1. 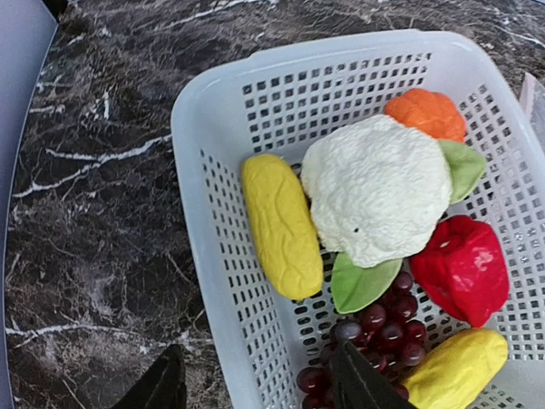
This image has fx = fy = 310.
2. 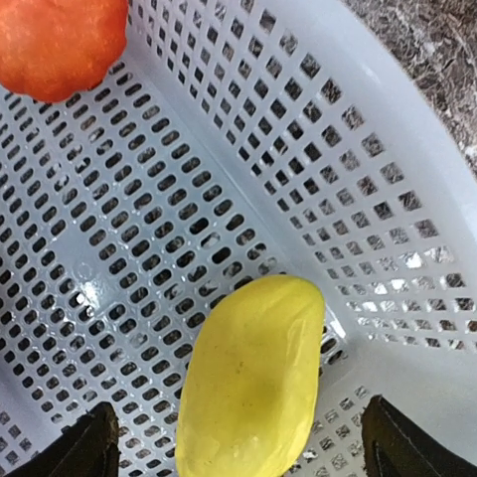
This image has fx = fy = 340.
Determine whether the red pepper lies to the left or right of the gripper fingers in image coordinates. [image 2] left
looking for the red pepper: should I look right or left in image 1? right
